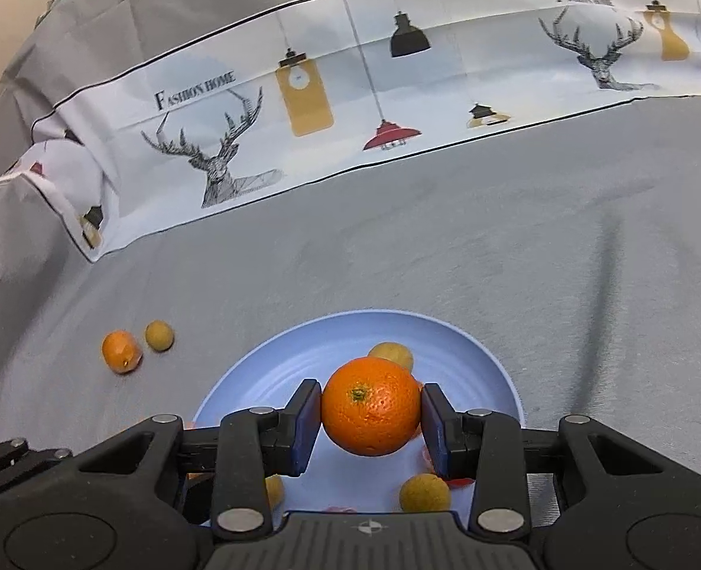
Which is closest to the camera between the point at <63, 33> and the point at <450, 278>?
a) the point at <450, 278> b) the point at <63, 33>
=> a) the point at <450, 278>
camera to the point at <457, 112> distance pls
a) 585 millimetres b) 932 millimetres c) 2373 millimetres d) 1487 millimetres
=> a) 585 millimetres
Please report the distance between the lens and the point at <677, 384>.
a) 210 millimetres b) 334 millimetres
=> a) 210 millimetres
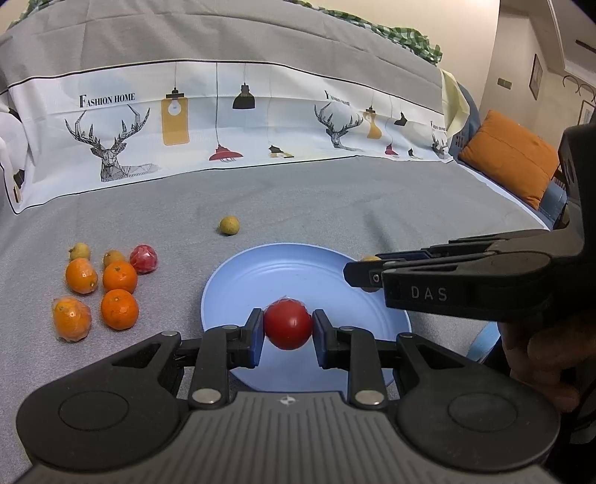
Which is closest to the camera between the point at <158, 84> and the point at <293, 369>?
a) the point at <158, 84> b) the point at <293, 369>
=> b) the point at <293, 369>
camera to the point at <257, 336> distance pls
a) 234 millimetres b) 117 millimetres
=> b) 117 millimetres
Please report the distance between the lens and the point at <255, 338>.
a) 43 millimetres b) 70 millimetres c) 112 millimetres d) 179 millimetres
=> c) 112 millimetres
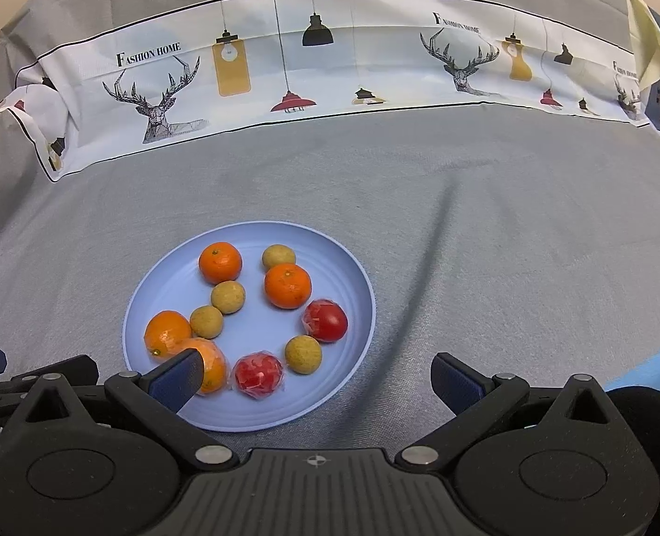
Which is closest to the camera between the point at <313, 89> and the point at <289, 327>?
a) the point at <313, 89> b) the point at <289, 327>
=> b) the point at <289, 327>
camera to the point at <561, 328> distance pls
a) 258 millimetres b) 157 millimetres
=> a) 258 millimetres
Please report the distance between the lens and the point at <610, 280>.
a) 293 millimetres b) 471 millimetres c) 182 millimetres
=> a) 293 millimetres
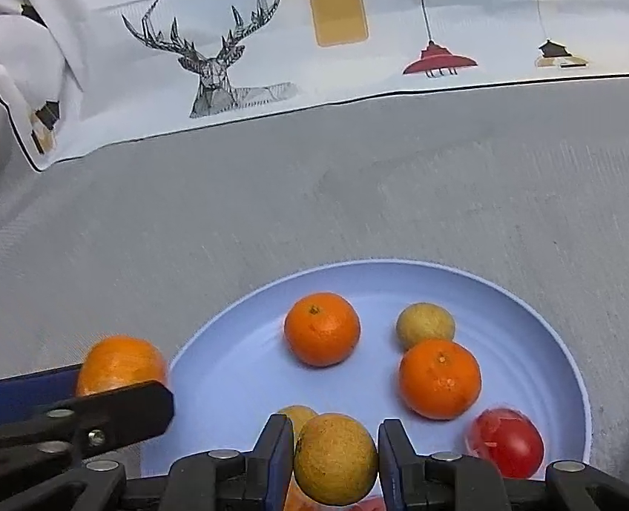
Which is closest to the camera between the point at <23, 320> and the point at <205, 12>?
a) the point at <23, 320> b) the point at <205, 12>
=> a) the point at <23, 320>
camera to the point at <366, 295> distance pls
a) 306 millimetres b) 162 millimetres
=> a) 306 millimetres
Please report the distance between the lens and the point at <136, 216>.
a) 447 millimetres b) 236 millimetres
=> a) 447 millimetres
